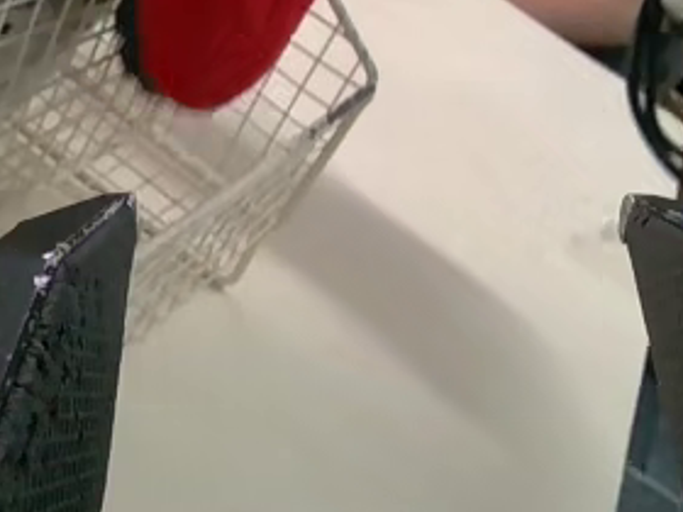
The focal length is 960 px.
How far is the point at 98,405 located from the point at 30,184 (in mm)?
298

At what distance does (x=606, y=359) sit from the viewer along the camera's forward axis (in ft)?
1.616

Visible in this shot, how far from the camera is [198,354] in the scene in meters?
0.354

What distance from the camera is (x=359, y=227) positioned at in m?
0.461

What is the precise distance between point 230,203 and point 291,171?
0.038 m

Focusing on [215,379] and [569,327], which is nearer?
[215,379]

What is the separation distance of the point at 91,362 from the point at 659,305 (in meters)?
0.056

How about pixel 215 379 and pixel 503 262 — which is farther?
pixel 503 262

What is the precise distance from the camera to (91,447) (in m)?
0.085

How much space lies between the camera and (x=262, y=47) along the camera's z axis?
0.809 ft

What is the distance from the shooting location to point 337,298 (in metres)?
0.417

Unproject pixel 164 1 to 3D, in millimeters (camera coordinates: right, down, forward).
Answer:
(-44, -63, 230)

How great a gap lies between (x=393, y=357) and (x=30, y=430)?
346 millimetres

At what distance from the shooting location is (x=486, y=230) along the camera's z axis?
520 mm

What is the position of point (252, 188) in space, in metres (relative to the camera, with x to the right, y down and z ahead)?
(-0.030, -0.023, 0.319)

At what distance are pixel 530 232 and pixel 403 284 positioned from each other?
0.408 feet

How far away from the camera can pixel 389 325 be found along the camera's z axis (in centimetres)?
42.2

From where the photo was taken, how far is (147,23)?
234 mm

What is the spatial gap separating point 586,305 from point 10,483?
47.9 centimetres

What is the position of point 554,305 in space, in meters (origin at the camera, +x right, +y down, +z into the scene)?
(0.109, 0.024, 0.502)
